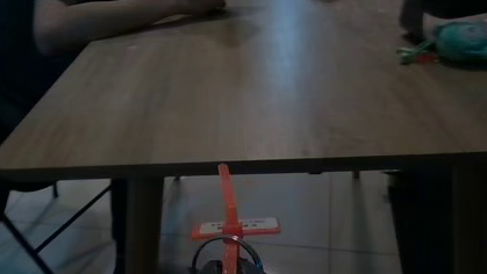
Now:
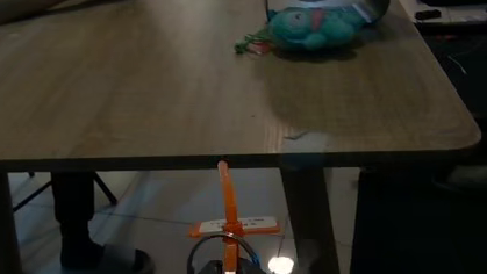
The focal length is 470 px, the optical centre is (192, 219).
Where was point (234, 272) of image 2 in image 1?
on the gripper
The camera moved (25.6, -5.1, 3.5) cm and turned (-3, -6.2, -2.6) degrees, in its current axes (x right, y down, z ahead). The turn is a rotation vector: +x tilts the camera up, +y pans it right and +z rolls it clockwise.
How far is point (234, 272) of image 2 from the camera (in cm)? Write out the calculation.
Same point in image 1: it moves with the camera, so can't triangulate
Depth ≈ 10.3 cm
